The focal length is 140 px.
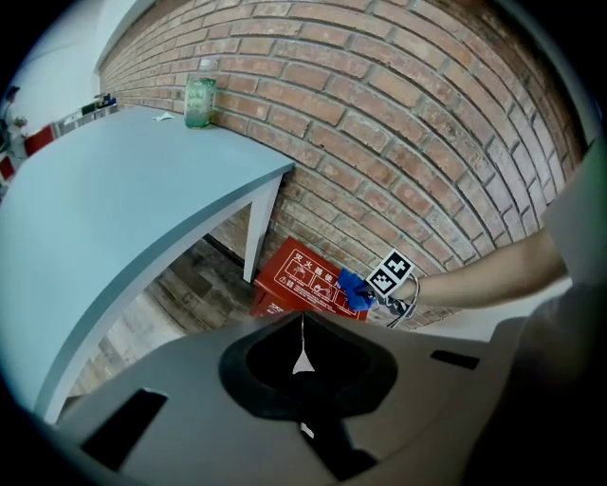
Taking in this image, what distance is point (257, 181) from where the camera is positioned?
0.256 metres

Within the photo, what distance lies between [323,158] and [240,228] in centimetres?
50.8

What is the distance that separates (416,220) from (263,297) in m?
0.518

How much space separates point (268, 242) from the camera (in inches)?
24.84

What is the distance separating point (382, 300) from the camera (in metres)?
0.314

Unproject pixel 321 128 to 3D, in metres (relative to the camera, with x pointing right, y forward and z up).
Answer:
(0.039, 0.289, 0.272)

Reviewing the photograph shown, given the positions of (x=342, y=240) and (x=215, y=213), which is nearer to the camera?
(x=215, y=213)

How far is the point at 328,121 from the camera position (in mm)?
274

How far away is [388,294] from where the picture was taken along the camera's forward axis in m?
0.291

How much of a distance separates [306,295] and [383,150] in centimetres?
41.8

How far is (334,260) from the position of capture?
542mm

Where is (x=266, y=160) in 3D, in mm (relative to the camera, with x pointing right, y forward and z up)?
(-91, 305, 191)

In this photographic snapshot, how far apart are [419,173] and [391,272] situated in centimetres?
24.2

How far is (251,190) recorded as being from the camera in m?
0.255

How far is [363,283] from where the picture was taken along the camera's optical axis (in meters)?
0.425

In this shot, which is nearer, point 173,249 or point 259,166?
point 173,249

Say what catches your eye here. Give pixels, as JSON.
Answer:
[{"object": "glass jar", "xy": [201, 102]}]
